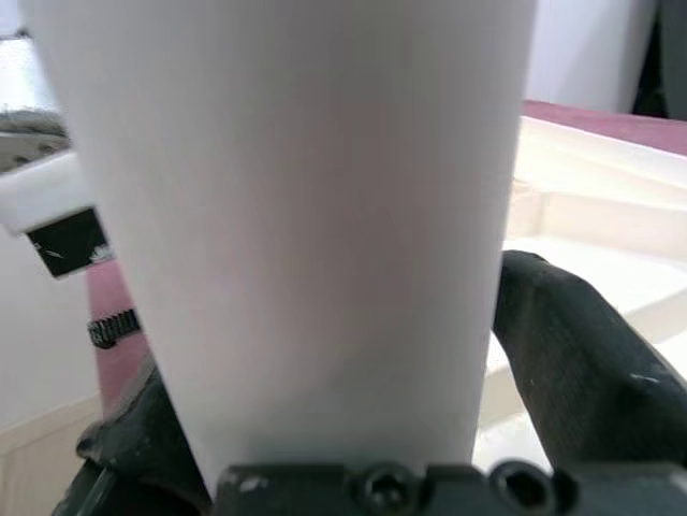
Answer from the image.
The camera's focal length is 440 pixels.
What distance is point (497, 67) from the camera at? The picture puts point (497, 67) at a depth of 0.048 m.
How far does the camera sit from point (503, 218)? Relative to the camera, point (503, 218) sits at a depth of 0.059 m.
How distant is point (381, 456) from point (245, 213)? The 3D distance between point (245, 213) and point (381, 456) comes to 0.040 m.
So how far away from us is point (381, 456) in this picture? Point (381, 456) has a depth from the camera of 0.063 m.
closest to cam between point (338, 168) and point (561, 289)? Comparing point (338, 168) with point (561, 289), the nearer to the camera is point (338, 168).
Estimate the camera's range to point (245, 213). The distance from the camera to point (245, 213) comes out to 0.050 m.
